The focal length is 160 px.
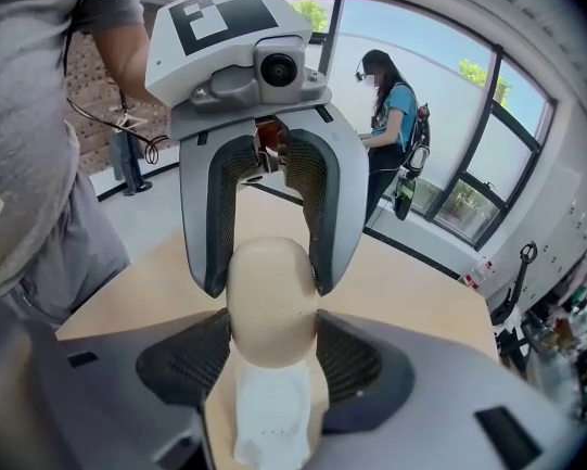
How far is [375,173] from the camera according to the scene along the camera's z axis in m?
1.114

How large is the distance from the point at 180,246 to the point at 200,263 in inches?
12.18

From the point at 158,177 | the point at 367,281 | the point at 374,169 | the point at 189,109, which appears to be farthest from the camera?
the point at 158,177

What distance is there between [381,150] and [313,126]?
4.080 feet

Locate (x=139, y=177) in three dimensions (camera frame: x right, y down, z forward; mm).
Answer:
(-2012, -766, 1553)

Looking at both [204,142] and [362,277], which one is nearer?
[204,142]

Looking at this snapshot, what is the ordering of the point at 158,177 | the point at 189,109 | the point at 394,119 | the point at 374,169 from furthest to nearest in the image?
the point at 158,177
the point at 374,169
the point at 394,119
the point at 189,109

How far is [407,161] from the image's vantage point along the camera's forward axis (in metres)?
1.016

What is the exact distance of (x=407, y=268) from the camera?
1.455 ft

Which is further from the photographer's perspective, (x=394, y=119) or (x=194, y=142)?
(x=394, y=119)

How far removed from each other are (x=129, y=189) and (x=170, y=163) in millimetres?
864

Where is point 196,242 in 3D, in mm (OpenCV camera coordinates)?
(-61, 5, 94)

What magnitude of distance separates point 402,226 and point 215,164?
2.011 metres

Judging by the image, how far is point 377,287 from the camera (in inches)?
14.60

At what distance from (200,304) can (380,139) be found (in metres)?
1.298

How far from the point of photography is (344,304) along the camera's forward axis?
0.321 metres

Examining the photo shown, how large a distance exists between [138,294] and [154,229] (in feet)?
4.881

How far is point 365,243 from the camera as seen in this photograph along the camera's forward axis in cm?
47.6

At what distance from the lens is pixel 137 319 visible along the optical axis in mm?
203

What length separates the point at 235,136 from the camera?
9.6 cm

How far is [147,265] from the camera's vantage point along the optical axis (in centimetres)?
27.5

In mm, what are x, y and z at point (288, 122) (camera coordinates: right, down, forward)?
(-2, -76, 98)

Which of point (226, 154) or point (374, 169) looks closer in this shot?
point (226, 154)
